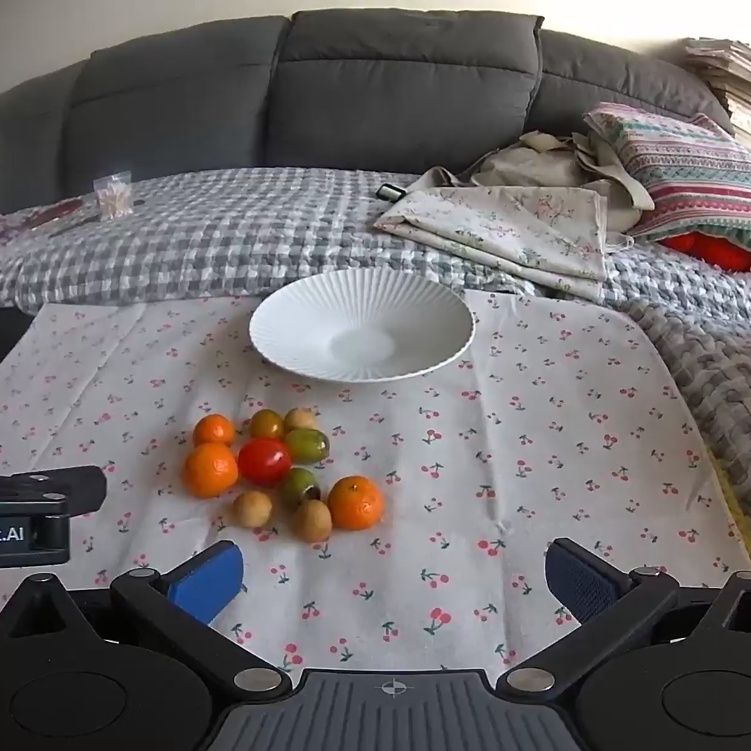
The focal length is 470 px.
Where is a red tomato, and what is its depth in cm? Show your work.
Location: (264, 461)
Opposite edges: (249, 480), (278, 440)
Size in the image = √((278 − 249)² + (480 − 440)²) = 49 px
Physical size ≈ 3.7 cm
Distance = focal length × physical size / size in the image = 470 × 3.7 / 49 = 35.5 cm
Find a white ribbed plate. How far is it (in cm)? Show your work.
Location: (351, 325)
Opposite edges: (250, 325), (474, 325)
Size in the image = 474 − 250 = 224 px
Physical size ≈ 21.7 cm
Distance = focal length × physical size / size in the image = 470 × 21.7 / 224 = 45.5 cm
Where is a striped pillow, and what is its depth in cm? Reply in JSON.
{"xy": [701, 178], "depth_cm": 53.6}
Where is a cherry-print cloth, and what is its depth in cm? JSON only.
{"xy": [559, 426], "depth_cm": 39.1}
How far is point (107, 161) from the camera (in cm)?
85.5
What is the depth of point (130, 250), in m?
0.532
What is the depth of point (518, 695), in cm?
5.4
